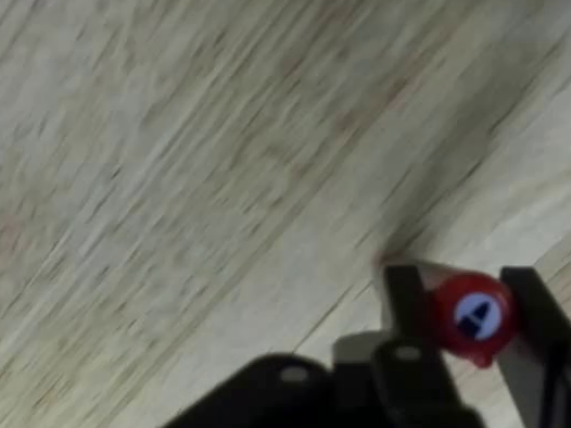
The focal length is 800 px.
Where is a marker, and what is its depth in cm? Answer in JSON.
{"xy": [477, 316], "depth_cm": 15.5}
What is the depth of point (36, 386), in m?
0.28
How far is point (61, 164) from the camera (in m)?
0.23
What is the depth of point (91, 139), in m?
0.23
